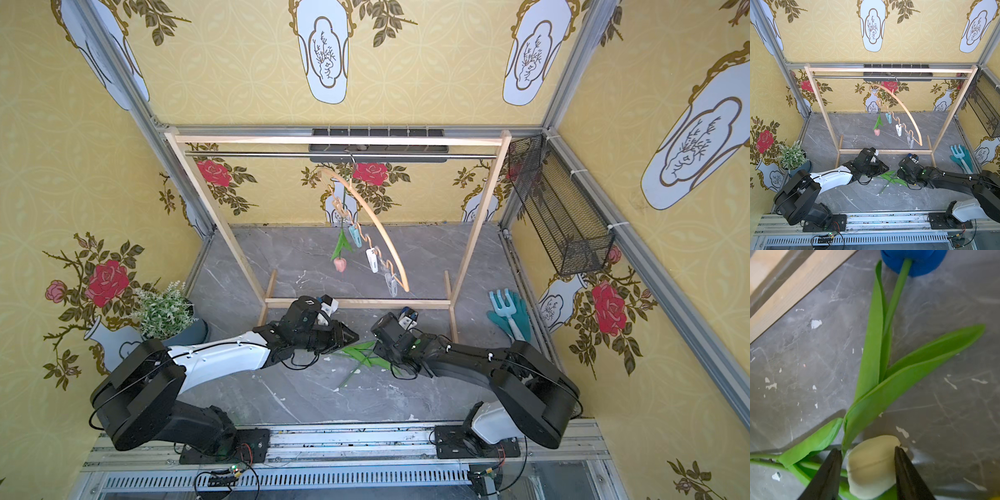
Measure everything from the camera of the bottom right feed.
**What's the gripper-frame vertical offset between the gripper's line and the cream tulip at pixel (871, 466)?**
Down: 0.5 centimetres

**Estimate the distance from the camera to the cream tulip at pixel (871, 466).**
9.5 centimetres

**Which direction and how far sideways to align the fingertips with the cream tulip at pixel (871, 466)?**
Right: 0.5 centimetres

